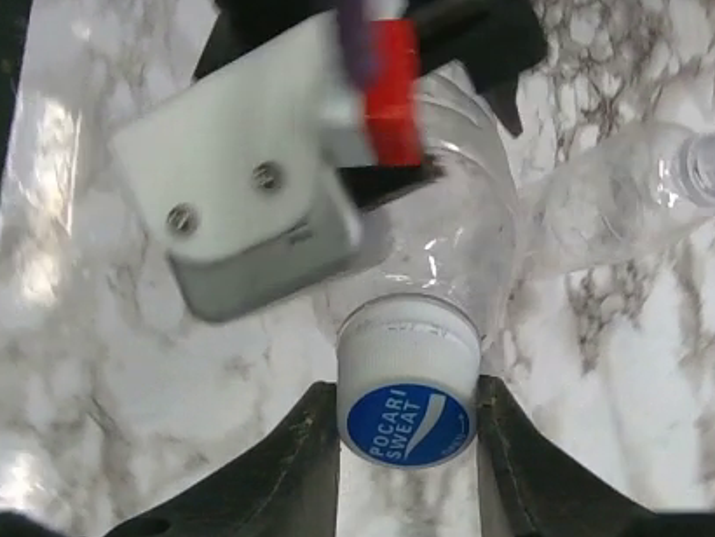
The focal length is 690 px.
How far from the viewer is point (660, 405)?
0.473 m

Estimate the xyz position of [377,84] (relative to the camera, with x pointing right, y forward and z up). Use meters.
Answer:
(0.003, 0.105, 0.028)

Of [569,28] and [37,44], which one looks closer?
[37,44]

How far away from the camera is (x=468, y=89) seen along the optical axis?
18.8 centimetres

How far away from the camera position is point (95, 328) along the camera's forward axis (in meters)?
0.413

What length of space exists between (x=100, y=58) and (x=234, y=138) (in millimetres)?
345

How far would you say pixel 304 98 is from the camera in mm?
128

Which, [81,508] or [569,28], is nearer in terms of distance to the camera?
[81,508]

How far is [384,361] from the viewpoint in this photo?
0.134 meters

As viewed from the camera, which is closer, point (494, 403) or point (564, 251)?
point (494, 403)

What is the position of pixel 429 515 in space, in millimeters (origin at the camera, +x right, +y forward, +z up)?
(8, 75, -28)

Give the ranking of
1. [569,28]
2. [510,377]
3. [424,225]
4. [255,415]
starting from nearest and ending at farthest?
1. [424,225]
2. [255,415]
3. [510,377]
4. [569,28]

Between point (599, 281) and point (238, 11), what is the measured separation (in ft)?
1.177

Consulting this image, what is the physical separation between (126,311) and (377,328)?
31.1cm

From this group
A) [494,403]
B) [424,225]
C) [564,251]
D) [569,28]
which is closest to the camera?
[494,403]

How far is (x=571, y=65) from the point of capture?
0.497 m

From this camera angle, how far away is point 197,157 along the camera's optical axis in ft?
0.446

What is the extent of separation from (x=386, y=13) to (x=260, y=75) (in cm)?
4.7

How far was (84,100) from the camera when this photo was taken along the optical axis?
43.1cm

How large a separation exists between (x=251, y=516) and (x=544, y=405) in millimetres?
410

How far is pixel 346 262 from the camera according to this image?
134 mm

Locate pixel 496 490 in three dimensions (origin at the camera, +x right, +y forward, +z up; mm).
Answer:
(17, 82, -28)

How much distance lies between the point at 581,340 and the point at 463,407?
0.364 metres
